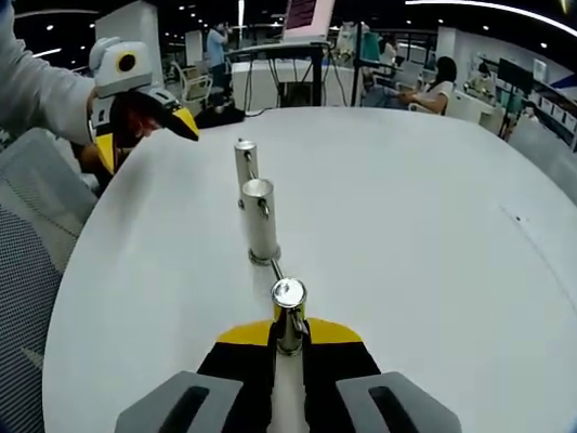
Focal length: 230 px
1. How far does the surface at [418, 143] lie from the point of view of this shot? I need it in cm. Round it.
approximately 38 centimeters
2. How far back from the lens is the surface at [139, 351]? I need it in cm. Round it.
approximately 11 centimeters
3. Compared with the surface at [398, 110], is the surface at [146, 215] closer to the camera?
yes
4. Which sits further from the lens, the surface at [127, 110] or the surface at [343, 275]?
the surface at [127, 110]
